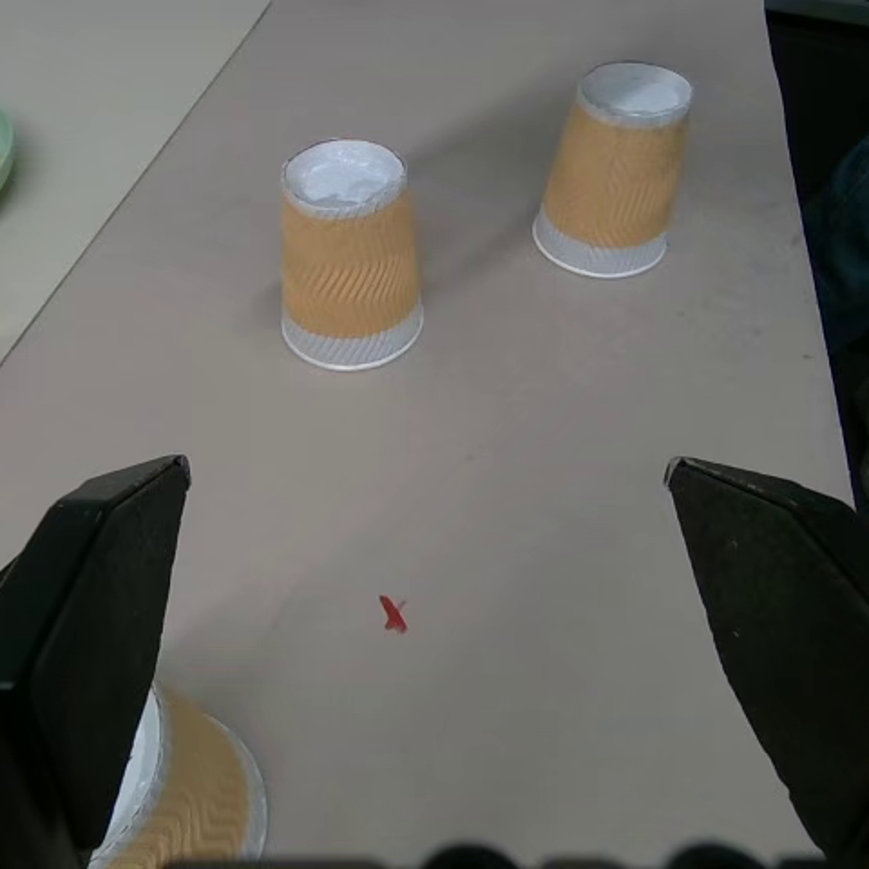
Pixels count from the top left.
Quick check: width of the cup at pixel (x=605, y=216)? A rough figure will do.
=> Approximately 6 centimetres
